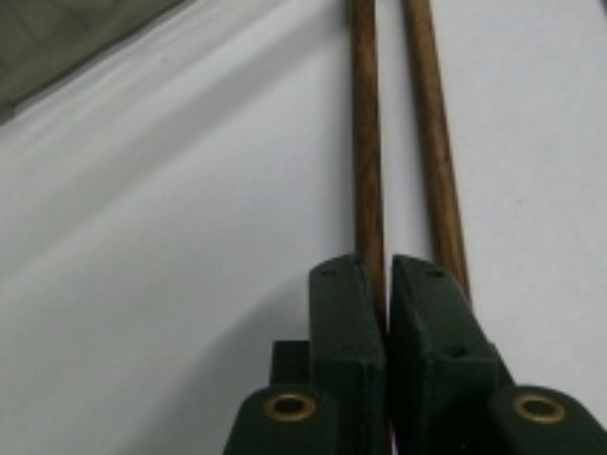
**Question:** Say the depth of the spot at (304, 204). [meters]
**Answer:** about 0.132 m

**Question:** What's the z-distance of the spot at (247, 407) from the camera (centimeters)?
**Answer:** about 6.9 cm

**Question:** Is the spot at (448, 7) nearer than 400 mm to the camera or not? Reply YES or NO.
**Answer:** YES

